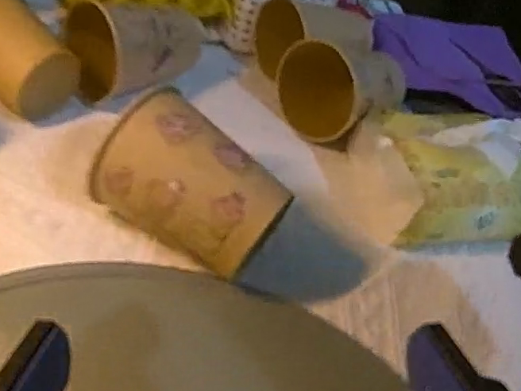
The estimated width of the paper cup at (164, 170) is 2 in.
The distance from the camera to the paper cup at (164, 170) comes out to 9 in.
A ruler laid along the paper cup at (164, 170) would read about 3 in.
